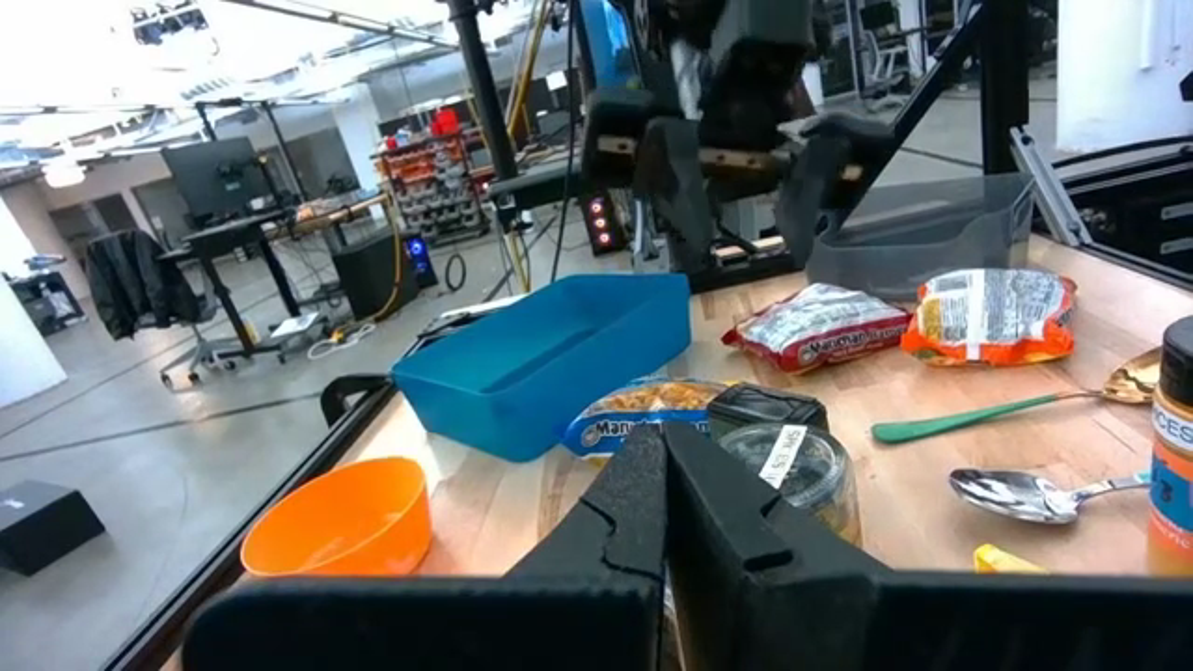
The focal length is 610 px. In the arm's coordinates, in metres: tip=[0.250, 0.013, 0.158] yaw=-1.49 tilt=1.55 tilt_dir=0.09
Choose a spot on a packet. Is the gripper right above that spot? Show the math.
Packet: pixel (992, 319)
Going straight down, the gripper lands: below the picture
Gap right in the picture ≈ 0.238 m
Gap up in the picture ≈ 0.313 m
Picture right, in the arm's axes = (cos(yaw), sin(yaw)) = (cos(-1.49), sin(-1.49)) = (0.081, -0.997)
Picture up, in the arm's axes = (-sin(yaw), cos(yaw)) = (0.997, 0.081)
Move = gap right * picture right + gap up * picture up = 0.238 * (0.081, -0.997) + 0.313 * (0.997, 0.081) = (0.331, -0.212) m
Target = tip + move = (0.250, 0.013) + (0.331, -0.212) = (0.581, -0.199) m
Distance to move = sqrt(0.331^2 + (-0.212)^2) = 0.393 m
Lined up (within 0.02 m)? 0.393 >= 0.02, so no
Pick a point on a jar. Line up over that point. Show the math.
Jar: pixel (809, 474)
Going straight down, the gripper lands: below the picture
Gap right in the picture ≈ 0.044 m
Gap up in the picture ≈ 0.081 m
Picture right, in the arm's axes = (cos(yaw), sin(yaw)) = (cos(-1.49), sin(-1.49)) = (0.081, -0.997)
Picture up, in the arm's axes = (-sin(yaw), cos(yaw)) = (0.997, 0.081)
Move = gap right * picture right + gap up * picture up = 0.044 * (0.081, -0.997) + 0.081 * (0.997, 0.081) = (0.084, -0.037) m
Target = tip + move = (0.250, 0.013) + (0.084, -0.037) = (0.334, -0.024) m
Distance to move = sqrt(0.084^2 + (-0.037)^2) = 0.092 m
Already lined up (within 0.02 m)? 0.092 >= 0.02, so no
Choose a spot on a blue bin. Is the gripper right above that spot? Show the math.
Blue bin: pixel (524, 388)
Going straight down, the gripper lands: below the picture
Gap right in the picture ≈ -0.105 m
Gap up in the picture ≈ 0.325 m
Picture right, in the arm's axes = (cos(yaw), sin(yaw)) = (cos(-1.49), sin(-1.49)) = (0.081, -0.997)
Picture up, in the arm's axes = (-sin(yaw), cos(yaw)) = (0.997, 0.081)
Move = gap right * picture right + gap up * picture up = -0.105 * (0.081, -0.997) + 0.325 * (0.997, 0.081) = (0.316, 0.131) m
Target = tip + move = (0.250, 0.013) + (0.316, 0.131) = (0.566, 0.144) m
Distance to move = sqrt(0.316^2 + 0.131^2) = 0.342 m
Lined up (within 0.02 m)? 0.342 >= 0.02, so no
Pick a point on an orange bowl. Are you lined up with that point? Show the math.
Orange bowl: pixel (345, 528)
Going straight down, the gripper lands: below the picture
Gap right in the picture ≈ -0.250 m
Gap up in the picture ≈ 0.263 m
Picture right, in the arm's axes = (cos(yaw), sin(yaw)) = (cos(-1.49), sin(-1.49)) = (0.081, -0.997)
Picture up, in the arm's axes = (-sin(yaw), cos(yaw)) = (0.997, 0.081)
Move = gap right * picture right + gap up * picture up = -0.250 * (0.081, -0.997) + 0.263 * (0.997, 0.081) = (0.242, 0.271) m
Target = tip + move = (0.250, 0.013) + (0.242, 0.271) = (0.492, 0.284) m
Distance to move = sqrt(0.242^2 + 0.271^2) = 0.363 m
Lined up (within 0.02 m)? 0.363 >= 0.02, so no
